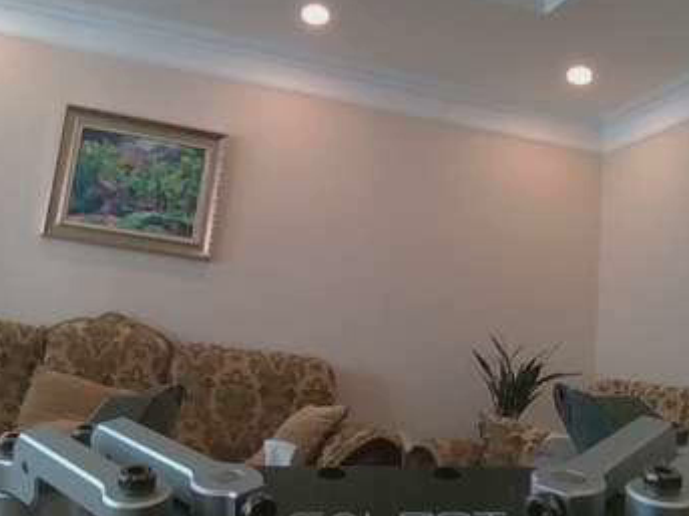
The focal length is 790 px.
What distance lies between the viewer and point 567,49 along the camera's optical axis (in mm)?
3752

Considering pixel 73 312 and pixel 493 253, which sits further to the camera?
pixel 493 253

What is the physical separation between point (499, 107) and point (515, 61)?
1.654 ft

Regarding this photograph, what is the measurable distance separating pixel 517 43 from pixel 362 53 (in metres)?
0.779

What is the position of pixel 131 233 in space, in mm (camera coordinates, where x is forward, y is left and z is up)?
(3718, 1006, 116)

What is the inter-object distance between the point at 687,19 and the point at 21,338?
123.44 inches

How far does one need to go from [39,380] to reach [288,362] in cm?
105.0

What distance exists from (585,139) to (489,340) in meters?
1.343

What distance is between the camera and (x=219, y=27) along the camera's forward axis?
12.647 ft

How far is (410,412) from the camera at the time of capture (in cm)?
400.7

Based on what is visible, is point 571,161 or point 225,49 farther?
point 571,161

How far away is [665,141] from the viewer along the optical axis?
160.53 inches

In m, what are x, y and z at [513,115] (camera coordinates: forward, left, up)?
(4.441, -0.958, 0.811)

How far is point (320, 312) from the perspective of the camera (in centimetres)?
394.9

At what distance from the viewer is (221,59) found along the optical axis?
12.978ft

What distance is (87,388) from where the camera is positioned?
3218 mm

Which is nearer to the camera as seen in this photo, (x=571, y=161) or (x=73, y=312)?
(x=73, y=312)

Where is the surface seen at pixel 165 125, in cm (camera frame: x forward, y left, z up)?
(380.7, 87.0, 64.9)

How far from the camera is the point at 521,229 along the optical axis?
14.321ft

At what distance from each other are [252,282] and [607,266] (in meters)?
1.986

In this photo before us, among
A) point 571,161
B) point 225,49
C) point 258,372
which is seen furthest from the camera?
point 571,161

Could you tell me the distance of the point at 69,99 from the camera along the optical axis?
372.3cm

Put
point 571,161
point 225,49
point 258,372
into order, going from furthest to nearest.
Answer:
point 571,161 → point 225,49 → point 258,372
